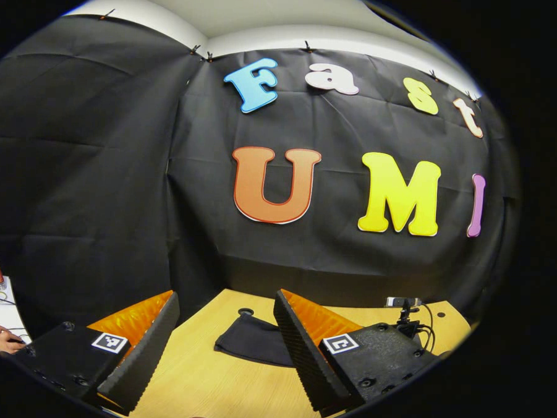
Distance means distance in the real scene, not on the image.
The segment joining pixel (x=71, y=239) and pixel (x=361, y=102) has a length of 1265 mm.
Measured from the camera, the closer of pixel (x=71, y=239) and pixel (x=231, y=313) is pixel (x=71, y=239).
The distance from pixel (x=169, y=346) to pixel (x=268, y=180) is 710 mm.
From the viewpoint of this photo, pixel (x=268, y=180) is 753 mm away.
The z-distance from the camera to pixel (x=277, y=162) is 753 mm.
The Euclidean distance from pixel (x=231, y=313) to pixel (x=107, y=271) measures 477 mm.
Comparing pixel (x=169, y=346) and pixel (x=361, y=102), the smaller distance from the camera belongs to pixel (x=169, y=346).
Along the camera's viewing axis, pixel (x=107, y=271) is 458 mm out.
